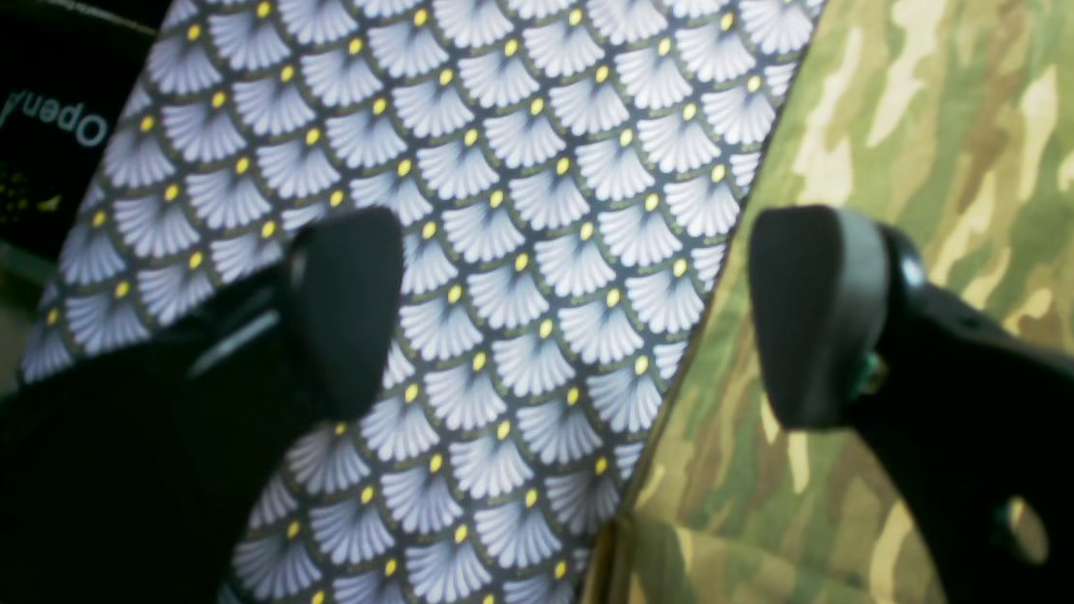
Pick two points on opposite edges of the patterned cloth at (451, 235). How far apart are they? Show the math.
Physical span: about 24.6 cm
Opposite edges: (126, 105), (696, 333)
Span in pixels = sqrt((696 - 126)^2 + (333 - 105)^2) = 614 px
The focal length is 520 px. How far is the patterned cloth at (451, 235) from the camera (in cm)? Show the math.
Distance = focal length * physical span / span in pixels = 520 * 24.6 / 614 = 20.8 cm
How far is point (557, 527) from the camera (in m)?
0.191
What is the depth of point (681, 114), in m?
0.205
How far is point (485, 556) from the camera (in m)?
0.190
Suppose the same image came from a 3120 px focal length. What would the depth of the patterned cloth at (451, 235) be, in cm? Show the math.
Distance = focal length * physical span / span in pixels = 3120 * 24.6 / 614 = 125.0 cm
